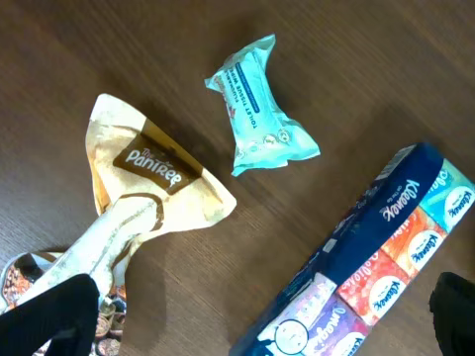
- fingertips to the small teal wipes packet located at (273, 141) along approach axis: 19.7cm
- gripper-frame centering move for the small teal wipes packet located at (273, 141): left 0.3cm, down 2.3cm
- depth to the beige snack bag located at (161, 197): 27.1cm
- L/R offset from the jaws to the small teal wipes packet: left 0.3cm
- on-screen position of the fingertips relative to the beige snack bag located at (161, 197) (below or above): below
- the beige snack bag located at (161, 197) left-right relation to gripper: left
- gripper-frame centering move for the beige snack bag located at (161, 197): left 9.7cm, down 6.1cm
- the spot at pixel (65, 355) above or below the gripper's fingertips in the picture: below
